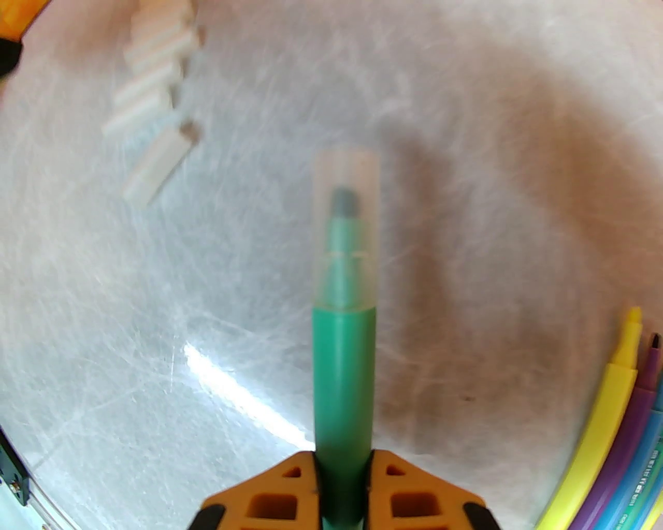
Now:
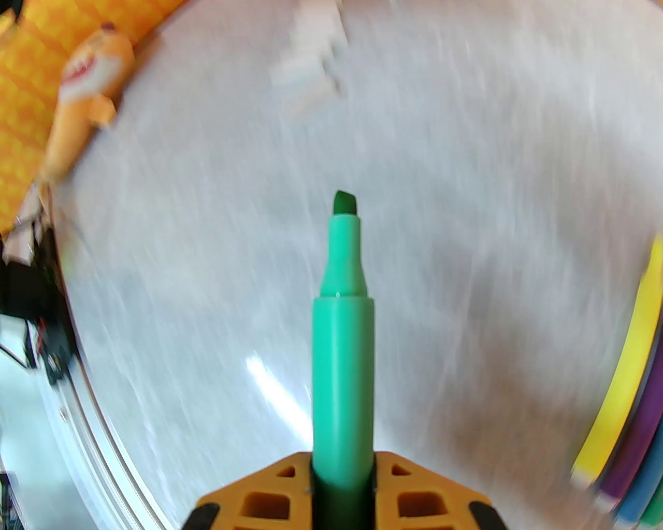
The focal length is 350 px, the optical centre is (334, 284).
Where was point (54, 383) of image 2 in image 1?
[25, 503]
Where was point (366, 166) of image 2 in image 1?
[251, 274]
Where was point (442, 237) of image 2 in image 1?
hidden
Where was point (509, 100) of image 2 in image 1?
[443, 131]
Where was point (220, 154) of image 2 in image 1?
[76, 259]
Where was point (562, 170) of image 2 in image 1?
[520, 238]
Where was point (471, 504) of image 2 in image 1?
on the gripper
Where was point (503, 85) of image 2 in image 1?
[433, 104]
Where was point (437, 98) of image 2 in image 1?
[336, 141]
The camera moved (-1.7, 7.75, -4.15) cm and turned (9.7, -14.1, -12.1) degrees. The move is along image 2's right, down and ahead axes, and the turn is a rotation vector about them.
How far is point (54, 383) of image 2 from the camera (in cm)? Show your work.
Same point in image 1: (25, 503)
Lens distortion: too large to triangulate
Depth by eye ≈ 22.8 cm
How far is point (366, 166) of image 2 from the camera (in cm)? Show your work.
Same point in image 1: (251, 274)
Lens distortion: small
Corrected for the turn = (251, 274) rotated by (-9.7, 14.1, 12.1) degrees = (336, 325)
Shift in y = 325 - 166 = 159 px
Pixels from centre = 325 - 284 = 41 px
Depth = (focal length × move down - pixels from centre × move ahead) / shift = (350 × 7.75 - 41 × (-4.15)) / 159 = (2712.5 - (-170.15)) / 159 = 2882.65 / 159 = 18.1 cm
